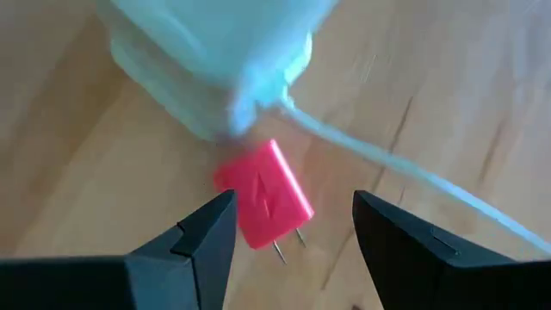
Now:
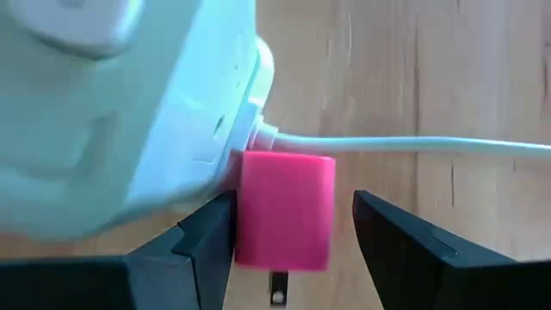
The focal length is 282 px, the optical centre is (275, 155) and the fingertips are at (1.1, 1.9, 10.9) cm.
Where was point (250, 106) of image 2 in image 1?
[282, 75]
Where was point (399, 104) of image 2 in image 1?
[386, 127]
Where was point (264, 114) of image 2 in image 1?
[290, 89]
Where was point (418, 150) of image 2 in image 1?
[386, 167]
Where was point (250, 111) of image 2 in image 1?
[281, 79]
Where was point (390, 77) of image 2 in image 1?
[388, 104]
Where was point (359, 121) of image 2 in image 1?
[352, 126]
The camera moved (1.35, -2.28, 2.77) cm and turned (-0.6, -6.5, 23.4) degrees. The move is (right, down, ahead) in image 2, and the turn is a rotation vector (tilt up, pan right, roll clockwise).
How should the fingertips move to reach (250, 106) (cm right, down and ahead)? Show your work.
Match in image 1: (282, 75)
Lens distortion: small
Without the rotation = (282, 75) rotated by (0.6, 6.5, -23.4) degrees = (280, 69)
Parallax in y = 69 − 106 = -37 px
Pixels from centre = 69 − 155 = -86 px
Depth = (focal length × move down − pixels from centre × move ahead) ÷ parallax = (282 × (-2.28) − (-86) × 2.77) ÷ (-37) = (-642.96 − (-238.22)) ÷ (-37) = -404.74 ÷ (-37) = 10.9 cm
Right of the camera = (x − centre x) × depth ÷ focal length = (250 − 275) × 10.9 ÷ 282 = -1.0 cm
Down from the camera = (y − centre y) × depth ÷ focal length = (106 − 155) × 10.9 ÷ 282 = -1.9 cm
Offset = (right, down, depth) − fingertips = (-1.0, -1.9, 10.9) − (1.1, 1.9, 10.9) = (-2.1, -3.8, 0.0) cm
Would the fingertips close on that exact spot? no
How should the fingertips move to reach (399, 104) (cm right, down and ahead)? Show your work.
Match in image 1: (386, 127)
Lens distortion: small
Without the rotation = (386, 127) rotated by (0.6, 6.5, -23.4) degrees = (402, 72)
Parallax in y = 72 − 104 = -32 px
Pixels from centre = 72 − 155 = -83 px
Depth = (focal length × move down − pixels from centre × move ahead) ÷ parallax = (282 × (-2.28) − (-83) × 2.77) ÷ (-32) = (-642.96 − (-229.91)) ÷ (-32) = -413.05 ÷ (-32) = 12.9 cm
Right of the camera = (x − centre x) × depth ÷ focal length = (399 − 275) × 12.9 ÷ 282 = 5.7 cm
Down from the camera = (y − centre y) × depth ÷ focal length = (104 − 155) × 12.9 ÷ 282 = -2.3 cm
Offset = (right, down, depth) − fingertips = (5.7, -2.3, 12.9) − (1.1, 1.9, 10.9) = (4.6, -4.2, 2.0) cm
Would the fingertips close on that exact spot? no
